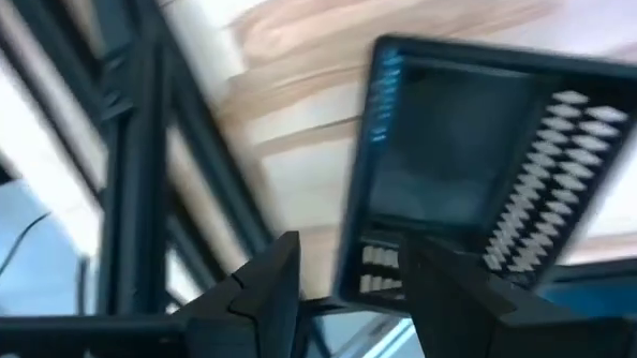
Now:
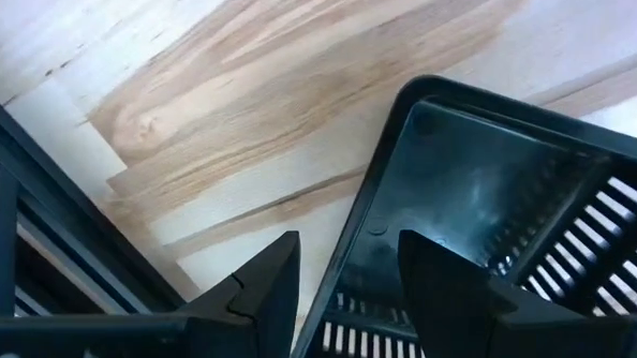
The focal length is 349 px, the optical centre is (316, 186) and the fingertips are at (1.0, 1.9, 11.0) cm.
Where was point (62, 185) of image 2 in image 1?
[195, 80]
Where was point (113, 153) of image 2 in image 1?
[240, 57]
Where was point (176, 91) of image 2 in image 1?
[306, 13]
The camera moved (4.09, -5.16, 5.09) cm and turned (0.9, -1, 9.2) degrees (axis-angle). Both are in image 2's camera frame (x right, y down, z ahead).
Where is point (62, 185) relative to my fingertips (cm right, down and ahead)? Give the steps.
Same point in image 1: (195, 80)
Lens distortion: small
Without the rotation = (195, 80) rotated by (-0.9, 1, -9.2) degrees = (187, 107)
Shift in x = 187 − 62 = 125 px
Pixels from centre = 187 − 316 = -129 px
Depth = (focal length × move right − pixels from centre × move ahead) ÷ shift = (349 × 4.09 − (-129) × 5.09) ÷ 125 = (1427.41 − (-656.61)) ÷ 125 = 2084.02 ÷ 125 = 16.7 cm
Right of the camera ≈ -12.3 cm
Down from the camera ≈ 0.0 cm
Offset = (right, down, depth) − fingertips = (-12.3, 0.0, 16.7) − (1.0, 1.9, 11.0) = (-13.3, -1.9, 5.7) cm
Between the fingers? no
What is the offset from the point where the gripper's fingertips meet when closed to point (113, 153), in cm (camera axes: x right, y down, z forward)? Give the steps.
Same point in image 1: (240, 57)
Lens distortion: small
Without the rotation = (240, 57) rotated by (-0.9, 1, -9.2) degrees = (228, 77)
Shift in x = 228 − 113 = 115 px
Pixels from centre = 228 − 316 = -88 px
Depth = (focal length × move right − pixels from centre × move ahead) ÷ shift = (349 × 4.09 − (-88) × 5.09) ÷ 115 = (1427.41 − (-447.92)) ÷ 115 = 1875.33 ÷ 115 = 16.3 cm
Right of the camera = (x − centre x) × depth ÷ focal length = (113 − 316) × 16.3 ÷ 349 = -9.5 cm
Down from the camera = (y − centre y) × depth ÷ focal length = (153 − 186) × 16.3 ÷ 349 = -1.5 cm
Offset = (right, down, depth) − fingertips = (-9.5, -1.5, 16.3) − (1.0, 1.9, 11.0) = (-10.5, -3.4, 5.3) cm
Between the fingers? no
